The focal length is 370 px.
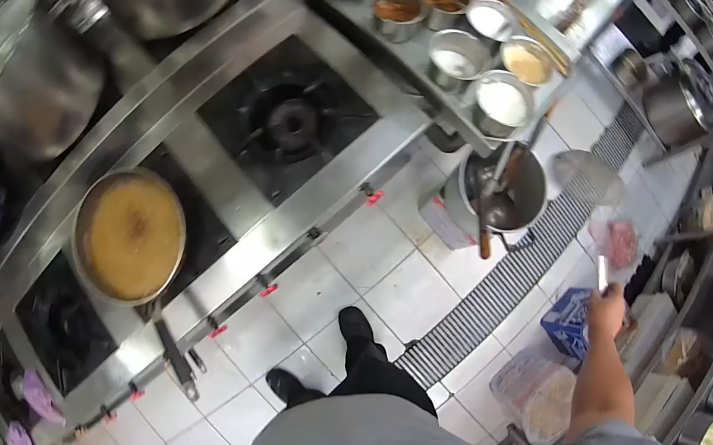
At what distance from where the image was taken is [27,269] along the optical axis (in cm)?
70.3

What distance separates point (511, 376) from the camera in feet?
4.353

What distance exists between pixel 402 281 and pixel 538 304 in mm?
688

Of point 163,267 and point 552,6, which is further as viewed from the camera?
point 552,6

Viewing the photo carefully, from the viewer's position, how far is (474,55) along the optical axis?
677 millimetres

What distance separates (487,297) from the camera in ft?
5.054

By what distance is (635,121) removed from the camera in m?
1.654

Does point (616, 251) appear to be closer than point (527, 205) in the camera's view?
No

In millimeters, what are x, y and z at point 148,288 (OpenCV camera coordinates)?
(-423, 145, 655)

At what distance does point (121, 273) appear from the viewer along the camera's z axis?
0.654 meters

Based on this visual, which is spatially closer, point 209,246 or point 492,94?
point 492,94

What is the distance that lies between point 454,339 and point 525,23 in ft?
4.184

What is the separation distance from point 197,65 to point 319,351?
1.173 meters

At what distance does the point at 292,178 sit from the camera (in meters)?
0.729

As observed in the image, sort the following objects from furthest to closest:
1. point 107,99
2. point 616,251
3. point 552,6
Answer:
point 616,251 → point 552,6 → point 107,99

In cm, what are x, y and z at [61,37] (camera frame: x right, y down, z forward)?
(-67.5, -42.0, 55.0)

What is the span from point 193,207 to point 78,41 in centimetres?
50.0

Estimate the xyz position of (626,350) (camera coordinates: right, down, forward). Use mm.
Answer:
(1147, 556, 1157)

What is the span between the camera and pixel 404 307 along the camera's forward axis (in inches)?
58.41

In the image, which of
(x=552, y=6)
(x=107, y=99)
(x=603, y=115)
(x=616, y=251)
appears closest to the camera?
(x=107, y=99)

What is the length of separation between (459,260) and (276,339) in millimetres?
866

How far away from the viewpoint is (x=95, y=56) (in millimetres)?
616

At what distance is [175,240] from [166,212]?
0.201 feet
